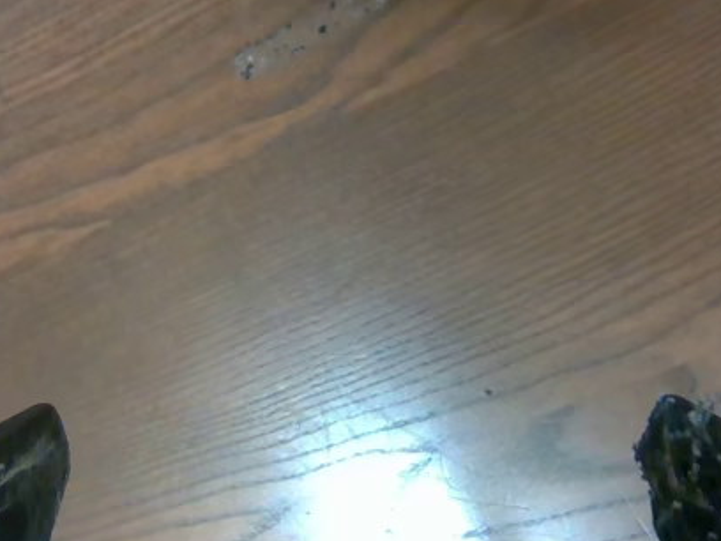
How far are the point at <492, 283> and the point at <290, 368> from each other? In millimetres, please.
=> 114 millimetres or so.
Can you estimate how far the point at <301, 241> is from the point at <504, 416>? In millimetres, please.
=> Close to 138 millimetres.
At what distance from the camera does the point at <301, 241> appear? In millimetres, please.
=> The camera is 299 millimetres from the point at <301, 241>.
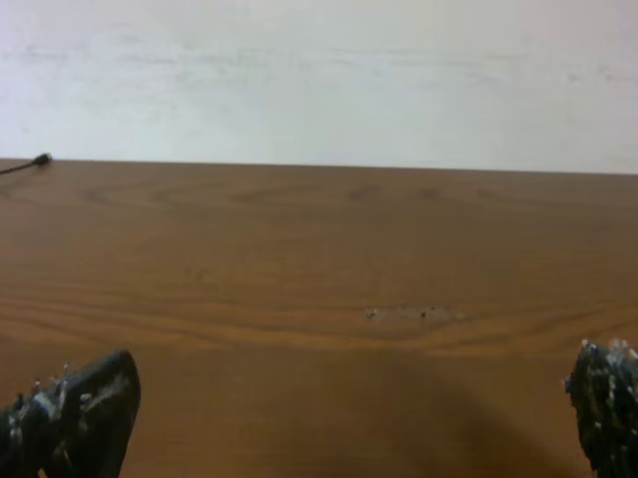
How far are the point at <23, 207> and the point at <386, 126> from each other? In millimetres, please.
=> 457 millimetres or so.
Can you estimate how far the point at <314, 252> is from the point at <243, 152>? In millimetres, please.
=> Close to 252 millimetres.
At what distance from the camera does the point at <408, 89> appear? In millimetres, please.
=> The camera is 554 millimetres from the point at <408, 89>.
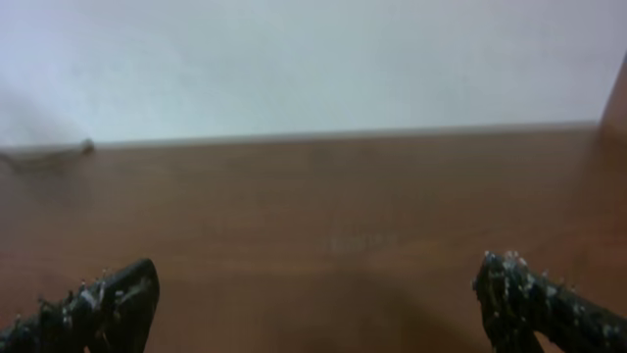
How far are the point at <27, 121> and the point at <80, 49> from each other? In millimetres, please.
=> 200 millimetres or so.
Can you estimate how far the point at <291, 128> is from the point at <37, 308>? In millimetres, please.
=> Close to 444 millimetres.
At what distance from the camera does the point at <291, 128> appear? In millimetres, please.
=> The camera is 618 millimetres from the point at <291, 128>.
